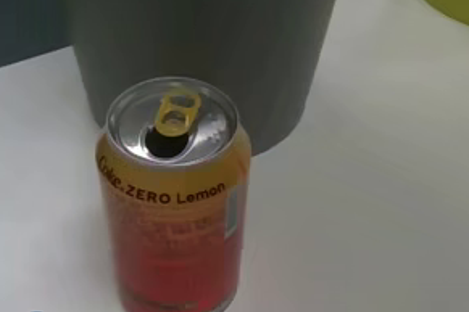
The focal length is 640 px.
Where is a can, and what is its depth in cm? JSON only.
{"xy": [174, 176], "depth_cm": 24.9}
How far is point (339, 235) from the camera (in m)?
0.39
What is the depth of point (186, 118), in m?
0.27
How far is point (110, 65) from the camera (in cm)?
36.1
